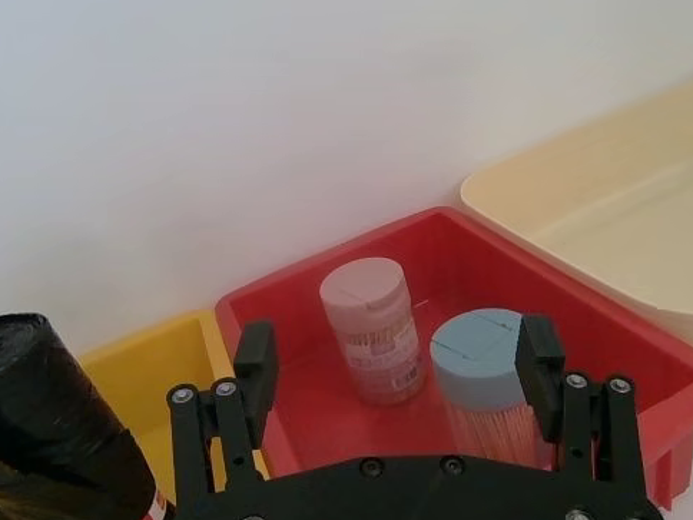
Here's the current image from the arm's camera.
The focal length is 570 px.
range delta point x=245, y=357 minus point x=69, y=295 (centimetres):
-19.0
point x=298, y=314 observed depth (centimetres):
40.8
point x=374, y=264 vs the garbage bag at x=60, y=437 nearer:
garbage bag at x=60, y=437
